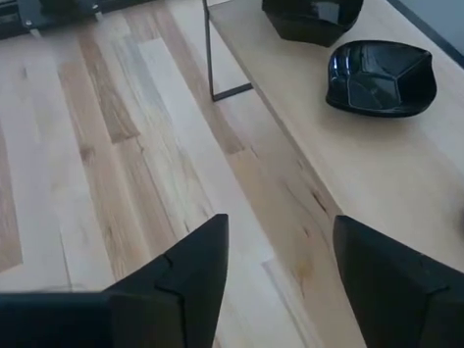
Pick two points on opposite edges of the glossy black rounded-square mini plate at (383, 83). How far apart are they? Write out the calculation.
Physical span ≈ 8.9 cm
Edges: (329, 74), (435, 83)
Apparent span = sqrt((435 - 329)^2 + (83 - 74)^2) = 106 px
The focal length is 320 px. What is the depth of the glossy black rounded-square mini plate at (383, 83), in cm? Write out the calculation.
Distance = focal length * physical span / apparent span = 320 * 8.9 / 106 = 26.9 cm
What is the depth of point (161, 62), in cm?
51.4
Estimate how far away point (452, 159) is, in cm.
25.9
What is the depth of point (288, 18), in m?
0.294
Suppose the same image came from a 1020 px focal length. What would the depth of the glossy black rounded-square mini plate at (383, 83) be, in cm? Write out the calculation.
Distance = focal length * physical span / apparent span = 1020 * 8.9 / 106 = 85.6 cm
